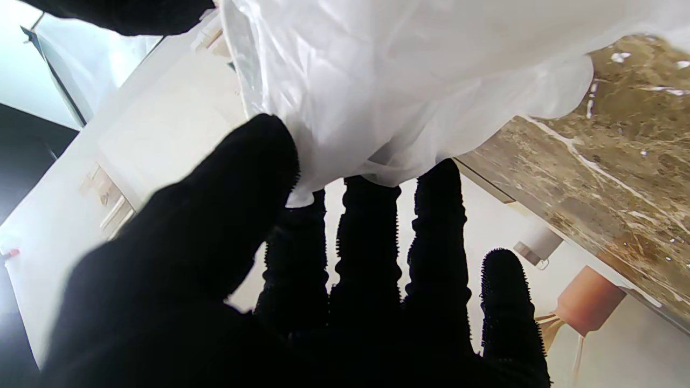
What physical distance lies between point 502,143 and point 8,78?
318.4 centimetres

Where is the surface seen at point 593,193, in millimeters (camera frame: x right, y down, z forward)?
(249, -6, 298)

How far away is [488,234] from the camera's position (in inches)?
22.44

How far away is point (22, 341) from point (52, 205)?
1.317 feet

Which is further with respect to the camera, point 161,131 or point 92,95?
point 92,95

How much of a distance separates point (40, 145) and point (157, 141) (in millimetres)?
2422

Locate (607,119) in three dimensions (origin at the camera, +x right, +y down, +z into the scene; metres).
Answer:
(0.184, -0.056, 0.207)

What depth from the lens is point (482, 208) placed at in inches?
23.08

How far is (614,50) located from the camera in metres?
0.162

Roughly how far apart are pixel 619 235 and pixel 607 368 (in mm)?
278

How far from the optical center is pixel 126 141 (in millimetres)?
915

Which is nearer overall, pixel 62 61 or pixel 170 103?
pixel 170 103

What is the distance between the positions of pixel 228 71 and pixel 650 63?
37.22 inches

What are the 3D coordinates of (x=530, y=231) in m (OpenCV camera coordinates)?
(0.338, 0.061, 0.548)

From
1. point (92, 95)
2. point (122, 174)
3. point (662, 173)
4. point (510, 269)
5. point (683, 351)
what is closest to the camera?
point (510, 269)

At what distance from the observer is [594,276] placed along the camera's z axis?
1.634ft

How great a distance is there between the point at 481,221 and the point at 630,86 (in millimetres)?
433

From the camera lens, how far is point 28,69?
1.974 meters

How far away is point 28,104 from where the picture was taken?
2150 millimetres

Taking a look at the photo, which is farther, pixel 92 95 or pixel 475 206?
pixel 92 95

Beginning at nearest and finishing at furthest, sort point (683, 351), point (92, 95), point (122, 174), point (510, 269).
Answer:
point (510, 269) → point (683, 351) → point (122, 174) → point (92, 95)

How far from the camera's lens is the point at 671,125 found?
17.3 centimetres

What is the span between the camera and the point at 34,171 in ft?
7.505
